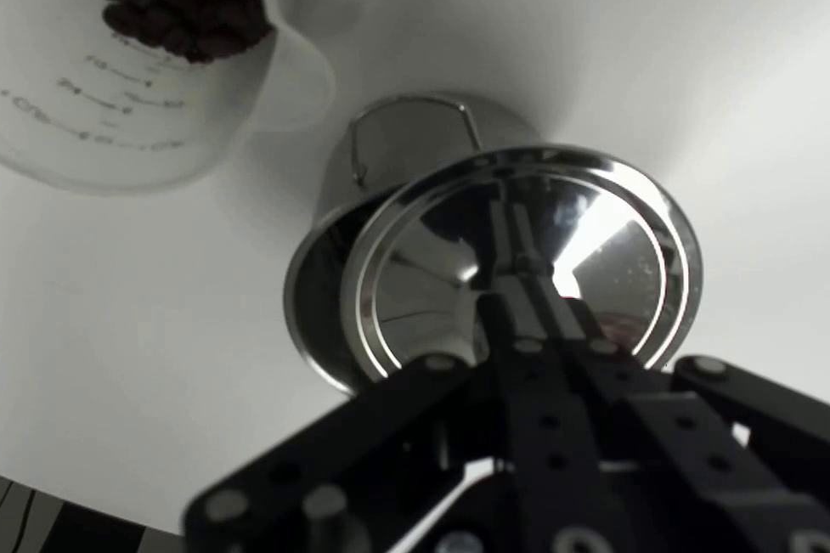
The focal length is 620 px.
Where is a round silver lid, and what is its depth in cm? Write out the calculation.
Position in the image: (611, 233)
Endpoints: (346, 267), (698, 252)
Apparent size = √((698 − 346)² + (267 − 252)²) = 352 px
Actual size ≈ 10.4 cm
Distance from the camera = focal length × actual size ÷ apparent size = 620 × 10.4 ÷ 352 = 18.3 cm
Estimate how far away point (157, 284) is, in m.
0.279
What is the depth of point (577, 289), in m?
0.186
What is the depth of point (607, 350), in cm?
12.7
